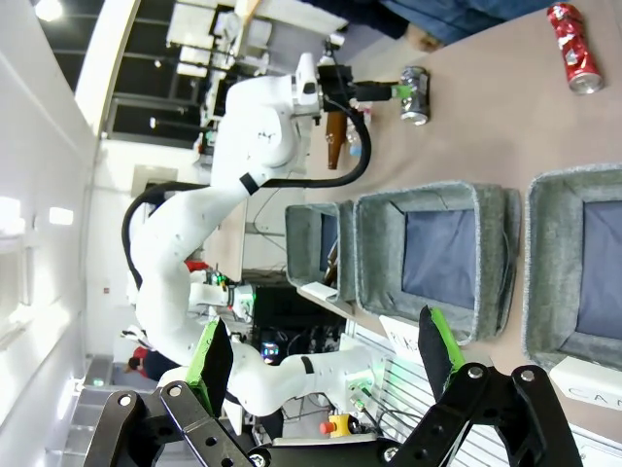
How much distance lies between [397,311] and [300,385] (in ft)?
1.290

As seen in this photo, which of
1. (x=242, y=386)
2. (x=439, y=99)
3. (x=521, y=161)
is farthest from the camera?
(x=242, y=386)

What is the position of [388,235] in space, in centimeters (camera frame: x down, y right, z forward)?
(-0.8, 15.2, 68.5)

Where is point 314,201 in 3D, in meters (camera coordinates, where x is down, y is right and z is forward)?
(-0.118, 0.010, 1.090)

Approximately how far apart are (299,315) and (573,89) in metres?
1.906

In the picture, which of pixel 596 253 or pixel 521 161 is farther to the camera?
pixel 521 161

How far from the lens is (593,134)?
0.339 meters

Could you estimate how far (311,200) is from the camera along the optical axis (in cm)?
111.5

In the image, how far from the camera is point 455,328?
52.8 cm

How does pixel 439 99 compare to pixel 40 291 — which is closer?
pixel 439 99

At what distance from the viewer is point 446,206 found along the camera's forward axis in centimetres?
56.8

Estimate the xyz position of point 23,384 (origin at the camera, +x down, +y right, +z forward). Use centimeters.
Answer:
(124.4, -247.2, 212.5)

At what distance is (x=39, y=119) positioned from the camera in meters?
2.560

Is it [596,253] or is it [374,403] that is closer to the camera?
[596,253]

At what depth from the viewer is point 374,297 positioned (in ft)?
2.217

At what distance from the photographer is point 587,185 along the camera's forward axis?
12.70 inches

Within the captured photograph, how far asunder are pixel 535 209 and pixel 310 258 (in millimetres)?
722

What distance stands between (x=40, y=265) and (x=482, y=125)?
380.6cm

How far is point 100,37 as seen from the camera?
11.827 ft

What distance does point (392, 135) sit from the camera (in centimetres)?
74.6

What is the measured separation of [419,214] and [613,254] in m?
0.375

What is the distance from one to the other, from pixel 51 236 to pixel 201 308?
247.1 centimetres

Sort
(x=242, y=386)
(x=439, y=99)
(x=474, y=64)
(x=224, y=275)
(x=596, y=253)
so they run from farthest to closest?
(x=224, y=275) → (x=242, y=386) → (x=439, y=99) → (x=474, y=64) → (x=596, y=253)
